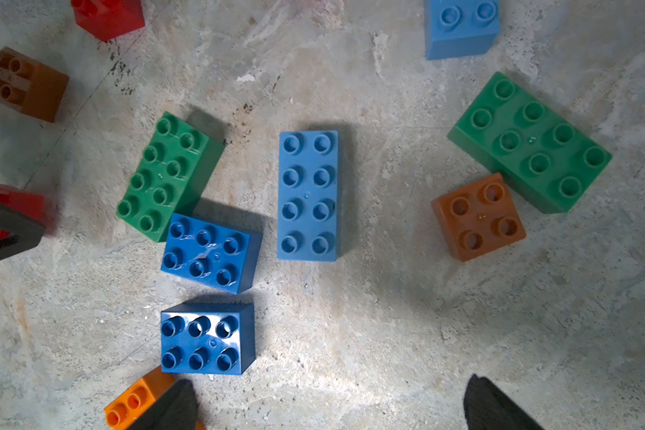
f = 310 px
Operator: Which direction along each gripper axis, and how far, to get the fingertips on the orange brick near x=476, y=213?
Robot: right 7.5 cm / up 2.3 cm / forward 7.5 cm
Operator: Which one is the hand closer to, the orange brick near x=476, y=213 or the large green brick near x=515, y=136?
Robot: the orange brick
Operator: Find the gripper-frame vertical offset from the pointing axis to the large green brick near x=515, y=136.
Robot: up 5.6 cm
